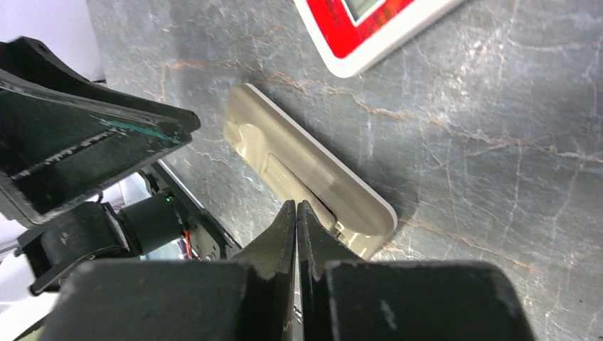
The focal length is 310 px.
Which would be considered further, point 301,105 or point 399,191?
point 301,105

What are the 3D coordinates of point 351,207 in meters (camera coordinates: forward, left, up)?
(0.151, -0.025, -0.018)

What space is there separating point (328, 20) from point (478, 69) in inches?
2.36

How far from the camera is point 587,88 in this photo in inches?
3.51

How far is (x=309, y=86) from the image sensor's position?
0.551ft

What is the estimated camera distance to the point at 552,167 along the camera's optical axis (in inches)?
4.01

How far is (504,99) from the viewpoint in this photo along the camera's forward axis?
105 mm

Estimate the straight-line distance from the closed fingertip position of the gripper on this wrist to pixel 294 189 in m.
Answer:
0.02

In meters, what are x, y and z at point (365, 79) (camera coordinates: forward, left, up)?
(0.142, -0.030, 0.042)

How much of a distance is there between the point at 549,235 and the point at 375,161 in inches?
2.90

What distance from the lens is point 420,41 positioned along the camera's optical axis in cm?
11.8

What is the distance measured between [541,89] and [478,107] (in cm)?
1.9

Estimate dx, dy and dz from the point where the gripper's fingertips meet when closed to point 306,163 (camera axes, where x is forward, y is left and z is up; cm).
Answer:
(1.4, -0.5, 2.1)

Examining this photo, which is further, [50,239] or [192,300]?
[50,239]

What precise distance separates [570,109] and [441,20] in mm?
50

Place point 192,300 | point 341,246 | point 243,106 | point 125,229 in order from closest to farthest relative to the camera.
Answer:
1. point 192,300
2. point 341,246
3. point 243,106
4. point 125,229

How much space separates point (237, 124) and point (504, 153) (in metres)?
0.14

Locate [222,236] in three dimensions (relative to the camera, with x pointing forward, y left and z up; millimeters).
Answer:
(336, 85, -72)

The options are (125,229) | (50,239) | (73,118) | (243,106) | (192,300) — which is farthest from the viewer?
(125,229)

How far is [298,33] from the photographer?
0.16m

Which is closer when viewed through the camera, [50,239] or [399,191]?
[399,191]

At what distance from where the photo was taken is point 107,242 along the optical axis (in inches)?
12.09

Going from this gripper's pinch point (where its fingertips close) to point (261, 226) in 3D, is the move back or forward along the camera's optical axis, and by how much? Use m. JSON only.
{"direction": "forward", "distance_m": 0.117}

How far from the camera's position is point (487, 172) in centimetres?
11.7

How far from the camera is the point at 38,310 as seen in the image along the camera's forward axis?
296 millimetres

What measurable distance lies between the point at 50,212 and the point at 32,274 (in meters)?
0.21

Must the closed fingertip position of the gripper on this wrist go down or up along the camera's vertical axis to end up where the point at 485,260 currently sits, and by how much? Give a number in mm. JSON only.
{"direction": "down", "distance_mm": 21}
